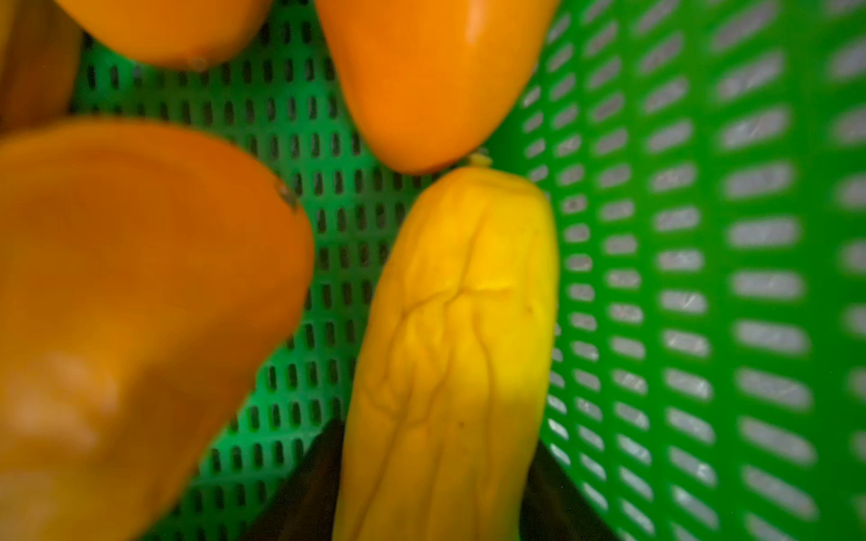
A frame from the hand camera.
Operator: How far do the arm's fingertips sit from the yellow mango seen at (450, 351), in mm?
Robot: It measures 40 mm.
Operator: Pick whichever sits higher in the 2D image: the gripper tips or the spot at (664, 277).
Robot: In the 2D image, the spot at (664, 277) appears higher than the gripper tips.
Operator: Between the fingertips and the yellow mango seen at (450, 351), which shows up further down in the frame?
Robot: The fingertips are further down in the frame.
